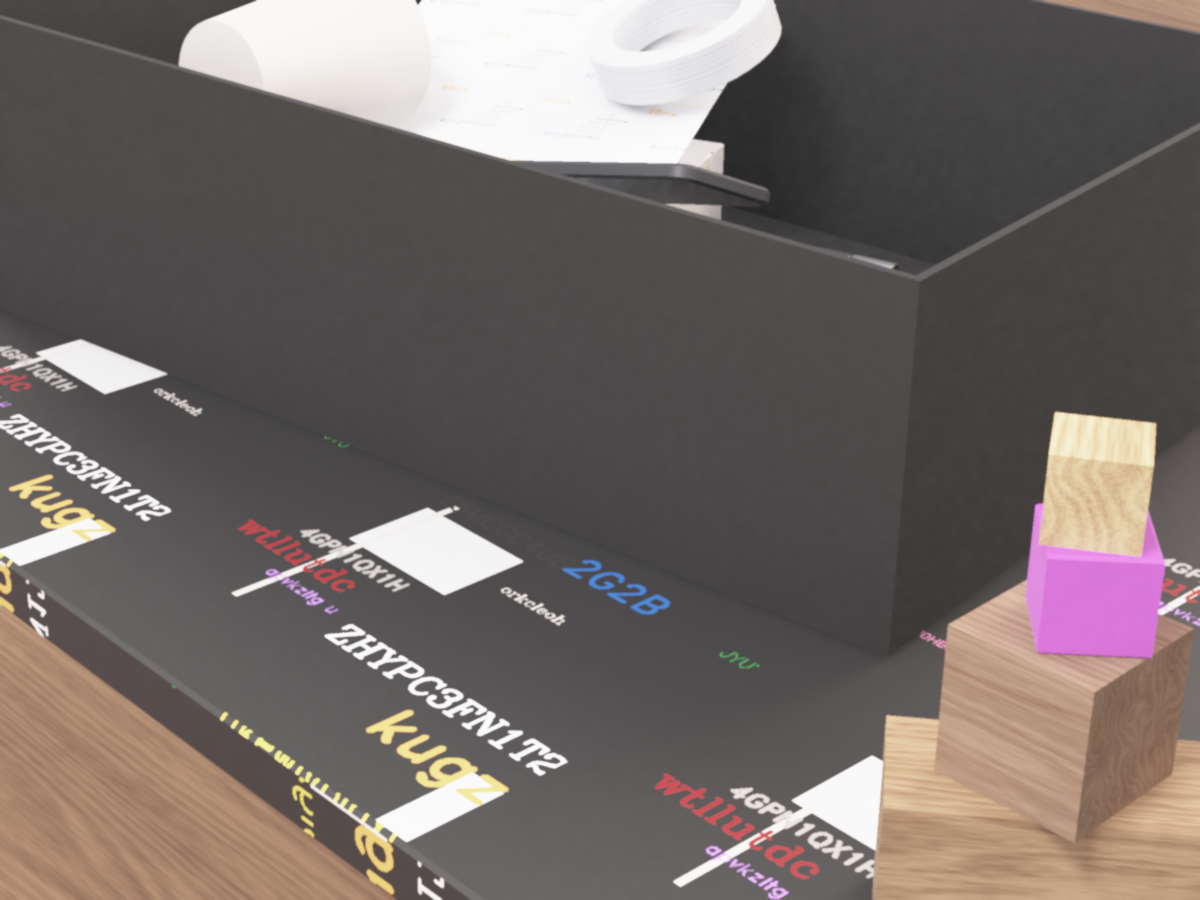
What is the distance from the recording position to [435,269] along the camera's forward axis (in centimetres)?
106.7

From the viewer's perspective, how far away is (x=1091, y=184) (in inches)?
39.54

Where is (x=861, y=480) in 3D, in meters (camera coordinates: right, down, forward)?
(0.107, 0.013, 0.952)

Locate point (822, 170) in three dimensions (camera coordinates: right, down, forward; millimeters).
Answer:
(134, -169, 1401)

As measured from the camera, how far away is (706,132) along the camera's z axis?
1.45 meters

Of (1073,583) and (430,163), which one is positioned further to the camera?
(430,163)

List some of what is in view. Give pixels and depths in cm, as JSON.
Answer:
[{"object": "cup", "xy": [322, 53], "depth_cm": 119.1}]

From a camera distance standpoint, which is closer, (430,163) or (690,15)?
(430,163)

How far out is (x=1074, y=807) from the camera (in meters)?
0.74

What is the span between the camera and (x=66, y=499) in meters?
1.09

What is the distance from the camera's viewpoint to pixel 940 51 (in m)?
1.32

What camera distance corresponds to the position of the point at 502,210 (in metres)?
1.03

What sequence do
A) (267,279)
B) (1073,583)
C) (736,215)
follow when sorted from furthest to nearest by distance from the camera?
1. (736,215)
2. (267,279)
3. (1073,583)

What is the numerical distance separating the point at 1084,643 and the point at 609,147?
575 mm

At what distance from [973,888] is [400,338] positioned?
0.44 meters

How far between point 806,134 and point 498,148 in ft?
0.76

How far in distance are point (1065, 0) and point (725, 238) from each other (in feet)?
14.12

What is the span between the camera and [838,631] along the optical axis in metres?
0.99
